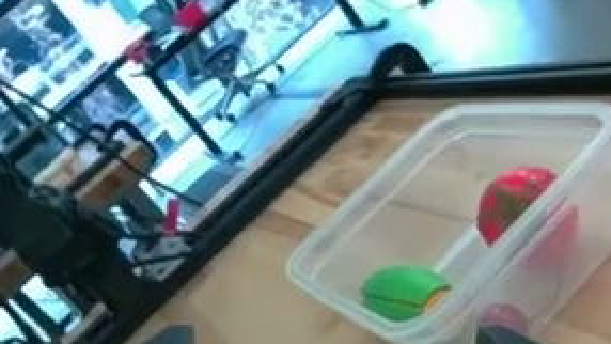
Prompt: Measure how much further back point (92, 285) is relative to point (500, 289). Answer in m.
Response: 0.408 metres

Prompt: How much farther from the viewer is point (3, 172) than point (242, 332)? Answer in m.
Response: 0.095 metres

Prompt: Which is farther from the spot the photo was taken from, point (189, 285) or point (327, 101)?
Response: point (327, 101)

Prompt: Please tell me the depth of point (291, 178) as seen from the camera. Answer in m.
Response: 0.785 metres

